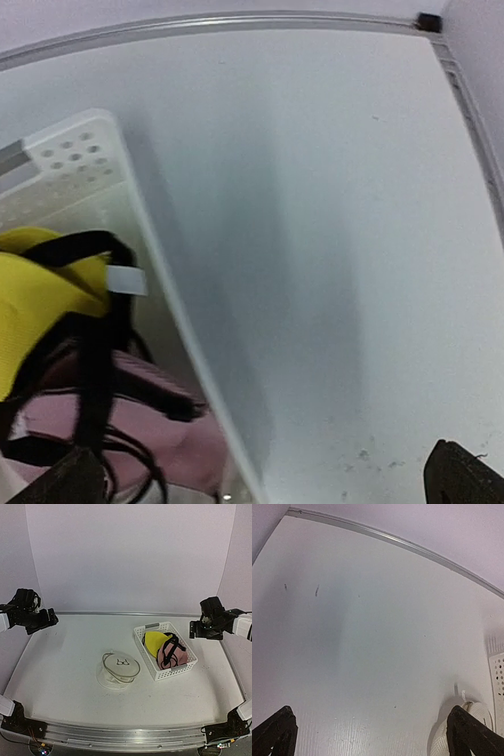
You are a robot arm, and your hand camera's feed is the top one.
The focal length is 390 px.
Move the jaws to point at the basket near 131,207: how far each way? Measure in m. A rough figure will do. Left 0.10 m, up 0.01 m
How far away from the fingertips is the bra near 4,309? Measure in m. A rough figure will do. 0.21 m
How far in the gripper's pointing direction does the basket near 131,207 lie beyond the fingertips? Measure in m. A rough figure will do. 0.22 m
